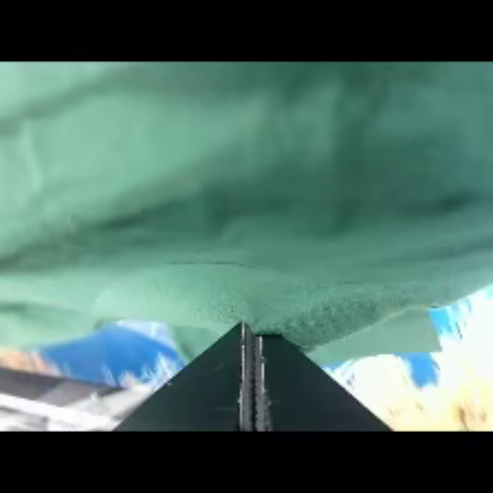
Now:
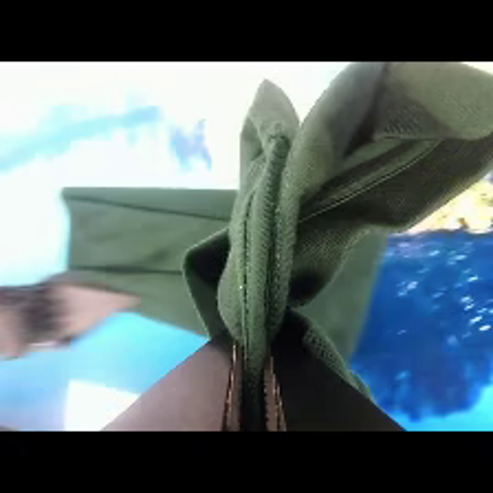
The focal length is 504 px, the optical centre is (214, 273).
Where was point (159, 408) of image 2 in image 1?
on the gripper
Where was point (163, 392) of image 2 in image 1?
on the gripper
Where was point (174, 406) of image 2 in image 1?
on the gripper
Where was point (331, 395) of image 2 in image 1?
on the gripper
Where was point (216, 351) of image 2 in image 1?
on the gripper
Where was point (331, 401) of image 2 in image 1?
on the gripper
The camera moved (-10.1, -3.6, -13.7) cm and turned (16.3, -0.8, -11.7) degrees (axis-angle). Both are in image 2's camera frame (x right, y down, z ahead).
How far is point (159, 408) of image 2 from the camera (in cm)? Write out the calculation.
Match in image 1: it moves with the camera, so can't triangulate
Estimated depth ≈ 11.1 cm
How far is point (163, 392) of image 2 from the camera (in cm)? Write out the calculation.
Match in image 1: it moves with the camera, so can't triangulate
Estimated depth ≈ 12.1 cm
